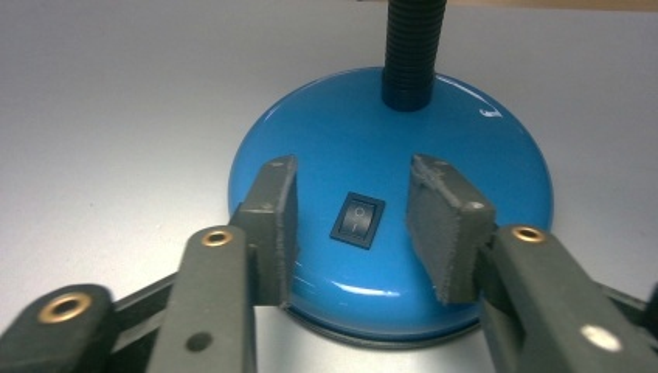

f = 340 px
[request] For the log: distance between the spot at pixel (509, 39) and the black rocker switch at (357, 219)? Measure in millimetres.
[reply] 195
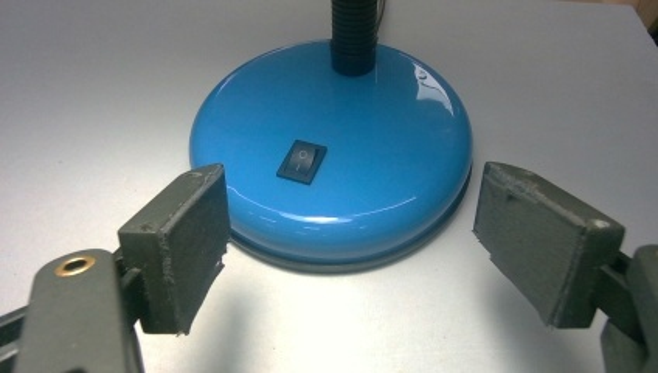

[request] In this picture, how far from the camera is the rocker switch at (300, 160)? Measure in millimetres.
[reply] 143
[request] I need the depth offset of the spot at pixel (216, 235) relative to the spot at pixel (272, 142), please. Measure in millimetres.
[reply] -64
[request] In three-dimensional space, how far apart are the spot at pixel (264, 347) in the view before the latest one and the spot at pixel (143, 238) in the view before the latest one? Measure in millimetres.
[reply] 79
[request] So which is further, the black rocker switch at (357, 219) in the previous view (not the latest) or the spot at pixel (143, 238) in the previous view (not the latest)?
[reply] spot at pixel (143, 238) in the previous view (not the latest)
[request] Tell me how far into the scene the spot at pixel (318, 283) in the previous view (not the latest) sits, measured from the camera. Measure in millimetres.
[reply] 116
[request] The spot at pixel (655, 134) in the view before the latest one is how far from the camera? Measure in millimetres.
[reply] 173
